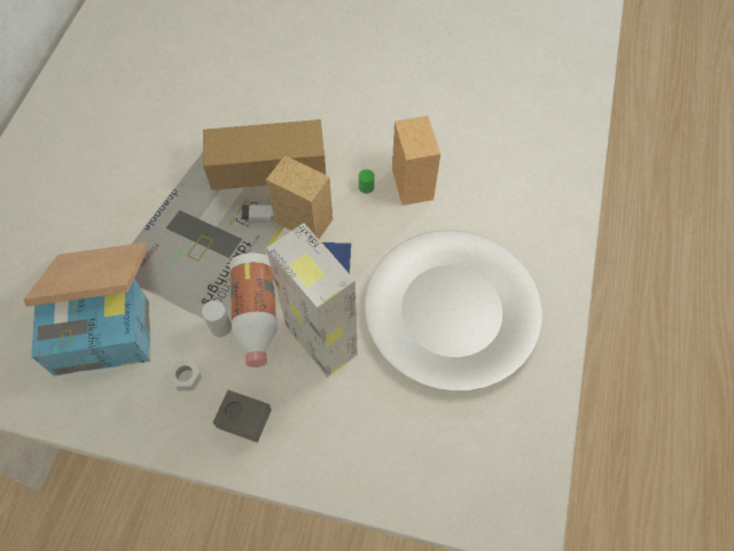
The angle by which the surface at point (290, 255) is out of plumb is 90°.
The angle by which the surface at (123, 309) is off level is 0°.
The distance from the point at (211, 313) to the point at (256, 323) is 6.8 cm.
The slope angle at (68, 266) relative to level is 39°.
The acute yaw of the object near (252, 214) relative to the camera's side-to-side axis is 0°.
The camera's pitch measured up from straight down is 28°.
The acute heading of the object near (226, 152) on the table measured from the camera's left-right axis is 6°.
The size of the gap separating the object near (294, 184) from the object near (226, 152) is 3.3 cm.
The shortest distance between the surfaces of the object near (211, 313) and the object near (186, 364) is 5.2 cm.
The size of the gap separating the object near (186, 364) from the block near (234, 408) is 5.2 cm.
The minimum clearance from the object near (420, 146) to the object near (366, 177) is 3.6 cm.
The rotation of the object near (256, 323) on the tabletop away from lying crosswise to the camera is 83°.
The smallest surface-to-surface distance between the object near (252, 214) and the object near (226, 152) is 4.3 cm.
